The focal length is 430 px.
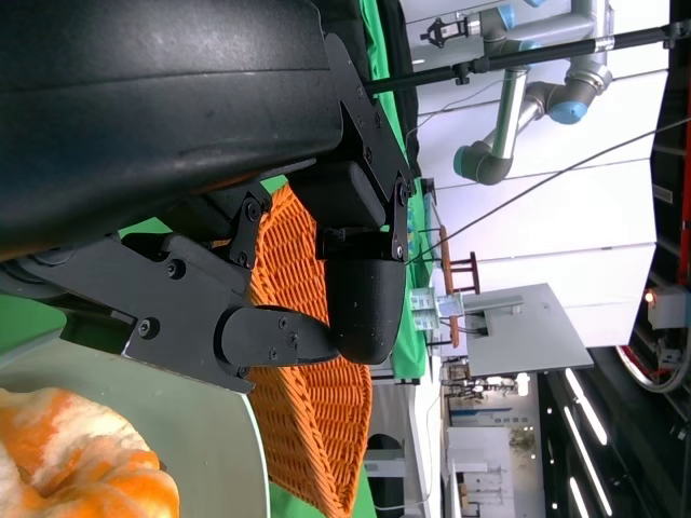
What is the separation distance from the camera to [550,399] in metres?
5.42

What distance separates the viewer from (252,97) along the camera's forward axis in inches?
2.92

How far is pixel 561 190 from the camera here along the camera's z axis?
6.200 ft

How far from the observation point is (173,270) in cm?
9.1

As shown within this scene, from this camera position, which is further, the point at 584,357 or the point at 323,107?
the point at 584,357

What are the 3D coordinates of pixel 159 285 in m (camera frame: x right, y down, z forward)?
(-0.039, 0.005, 0.085)

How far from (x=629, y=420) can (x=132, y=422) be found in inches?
237.78

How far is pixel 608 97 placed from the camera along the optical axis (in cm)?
169.6

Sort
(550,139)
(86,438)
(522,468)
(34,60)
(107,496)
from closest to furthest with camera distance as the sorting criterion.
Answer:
(34,60)
(107,496)
(86,438)
(550,139)
(522,468)

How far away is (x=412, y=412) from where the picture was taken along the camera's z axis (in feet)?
3.53

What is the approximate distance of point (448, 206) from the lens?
6.775ft

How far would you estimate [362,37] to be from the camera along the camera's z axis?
783 millimetres

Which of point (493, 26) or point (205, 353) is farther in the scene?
point (493, 26)

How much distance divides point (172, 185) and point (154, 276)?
2.7 centimetres

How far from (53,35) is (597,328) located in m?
2.54

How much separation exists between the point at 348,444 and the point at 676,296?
4.72 m

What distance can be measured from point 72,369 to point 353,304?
141 millimetres

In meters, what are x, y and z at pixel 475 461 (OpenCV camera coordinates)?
(1.668, 2.732, 5.683)

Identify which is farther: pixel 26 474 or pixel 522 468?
pixel 522 468

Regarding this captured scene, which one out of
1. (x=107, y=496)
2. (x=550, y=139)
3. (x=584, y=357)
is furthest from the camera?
(x=550, y=139)

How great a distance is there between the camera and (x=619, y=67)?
1633mm

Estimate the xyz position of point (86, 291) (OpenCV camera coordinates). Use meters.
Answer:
(-0.046, 0.005, 0.072)

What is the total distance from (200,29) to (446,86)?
6.217 ft
